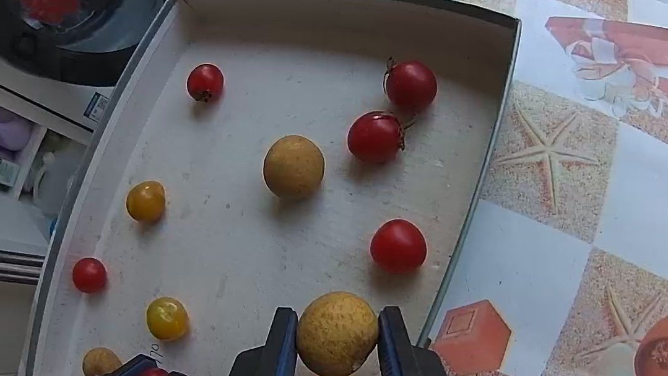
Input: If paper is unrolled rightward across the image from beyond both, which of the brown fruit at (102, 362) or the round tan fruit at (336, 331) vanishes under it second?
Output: the round tan fruit
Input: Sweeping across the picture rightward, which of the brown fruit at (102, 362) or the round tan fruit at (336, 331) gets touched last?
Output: the round tan fruit
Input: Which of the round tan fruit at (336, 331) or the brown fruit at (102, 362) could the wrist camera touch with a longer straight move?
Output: the brown fruit
